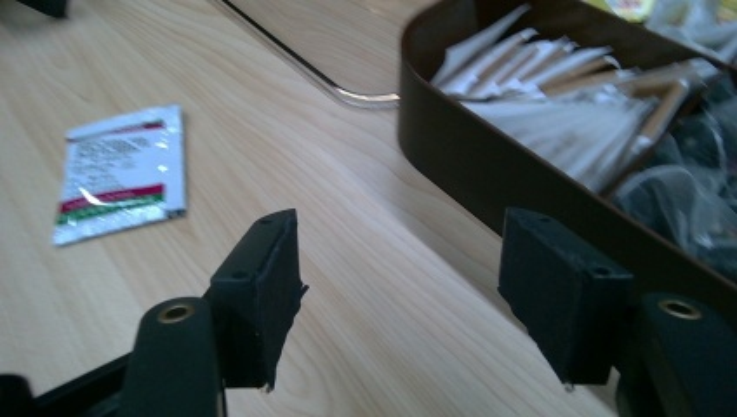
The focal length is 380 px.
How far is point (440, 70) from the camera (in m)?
0.212
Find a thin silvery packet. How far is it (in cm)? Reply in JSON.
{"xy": [124, 188], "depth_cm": 21.5}
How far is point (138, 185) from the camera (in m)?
0.216
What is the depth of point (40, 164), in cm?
23.2
